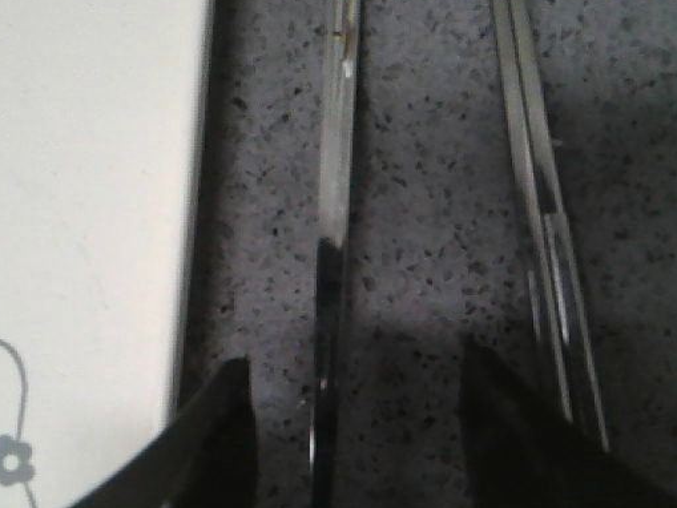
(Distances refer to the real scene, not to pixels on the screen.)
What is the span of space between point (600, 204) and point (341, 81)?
0.066 meters

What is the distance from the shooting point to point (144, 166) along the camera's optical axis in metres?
0.159

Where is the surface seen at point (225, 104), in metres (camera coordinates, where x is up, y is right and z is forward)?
(0.037, -0.028, 0.160)

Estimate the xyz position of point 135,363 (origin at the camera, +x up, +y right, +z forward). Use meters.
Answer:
(-0.025, -0.047, 0.153)

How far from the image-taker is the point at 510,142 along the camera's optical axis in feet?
0.486

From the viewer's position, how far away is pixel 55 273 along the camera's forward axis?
0.522 feet

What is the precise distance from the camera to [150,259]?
6.11 inches

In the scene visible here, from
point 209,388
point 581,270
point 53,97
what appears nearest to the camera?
point 209,388

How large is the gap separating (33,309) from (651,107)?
150 millimetres

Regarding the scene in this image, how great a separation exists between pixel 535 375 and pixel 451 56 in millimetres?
75

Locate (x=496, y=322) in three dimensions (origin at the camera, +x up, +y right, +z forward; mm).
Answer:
(-15, 35, 145)

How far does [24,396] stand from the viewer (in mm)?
156

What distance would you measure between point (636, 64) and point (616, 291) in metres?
0.052

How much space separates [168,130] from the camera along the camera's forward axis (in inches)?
6.26

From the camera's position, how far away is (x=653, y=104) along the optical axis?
0.479 feet

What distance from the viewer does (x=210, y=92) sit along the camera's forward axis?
16.1cm

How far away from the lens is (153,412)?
0.150 meters

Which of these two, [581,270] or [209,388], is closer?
[209,388]

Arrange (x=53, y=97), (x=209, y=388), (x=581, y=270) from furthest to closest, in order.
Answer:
1. (x=53, y=97)
2. (x=581, y=270)
3. (x=209, y=388)

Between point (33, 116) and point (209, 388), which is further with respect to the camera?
point (33, 116)

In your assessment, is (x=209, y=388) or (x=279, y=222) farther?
(x=279, y=222)

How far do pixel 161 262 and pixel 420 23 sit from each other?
84mm

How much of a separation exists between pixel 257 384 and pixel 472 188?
6.6 centimetres
